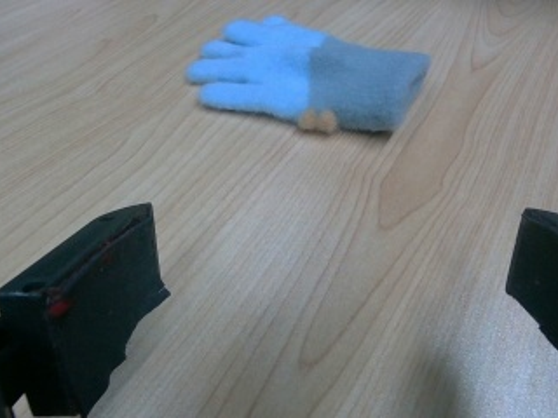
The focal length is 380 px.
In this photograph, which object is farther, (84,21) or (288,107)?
(84,21)

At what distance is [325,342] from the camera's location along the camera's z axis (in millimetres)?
116

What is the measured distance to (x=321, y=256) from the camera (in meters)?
0.136

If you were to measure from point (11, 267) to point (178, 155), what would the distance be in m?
0.078

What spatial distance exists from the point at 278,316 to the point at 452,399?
2.20 inches

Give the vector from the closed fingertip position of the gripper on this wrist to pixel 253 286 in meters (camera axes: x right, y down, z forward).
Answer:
(-0.024, 0.019, 0.018)

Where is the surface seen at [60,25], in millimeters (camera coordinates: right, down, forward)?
(-159, -134, 282)

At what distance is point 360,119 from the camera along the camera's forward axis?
171mm

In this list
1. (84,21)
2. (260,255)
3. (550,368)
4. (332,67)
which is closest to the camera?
(550,368)

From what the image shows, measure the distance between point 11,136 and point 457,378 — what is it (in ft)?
0.739

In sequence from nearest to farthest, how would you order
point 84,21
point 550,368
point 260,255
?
point 550,368 → point 260,255 → point 84,21

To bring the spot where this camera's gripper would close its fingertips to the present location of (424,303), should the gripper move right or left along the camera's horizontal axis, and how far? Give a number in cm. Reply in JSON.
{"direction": "right", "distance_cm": 3.2}

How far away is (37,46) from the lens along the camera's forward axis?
263mm

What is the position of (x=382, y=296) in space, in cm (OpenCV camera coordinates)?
(3.4, 2.9, 12.4)

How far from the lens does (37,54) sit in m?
0.254

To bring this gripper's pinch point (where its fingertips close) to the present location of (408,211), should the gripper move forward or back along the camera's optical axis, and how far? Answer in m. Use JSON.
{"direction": "forward", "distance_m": 0.033}

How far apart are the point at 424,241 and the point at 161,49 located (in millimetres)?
205

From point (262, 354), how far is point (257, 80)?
0.139 metres

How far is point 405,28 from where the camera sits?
0.795ft

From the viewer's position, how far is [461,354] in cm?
11.0

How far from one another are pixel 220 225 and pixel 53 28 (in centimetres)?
23.4

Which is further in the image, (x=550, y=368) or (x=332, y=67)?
(x=332, y=67)

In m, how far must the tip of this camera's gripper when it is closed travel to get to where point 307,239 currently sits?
0.029

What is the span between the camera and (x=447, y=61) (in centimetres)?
21.3

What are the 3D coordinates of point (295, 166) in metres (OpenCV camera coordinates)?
(0.008, -0.019, 0.167)

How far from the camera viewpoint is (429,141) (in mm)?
171

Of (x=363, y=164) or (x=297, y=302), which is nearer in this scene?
(x=297, y=302)
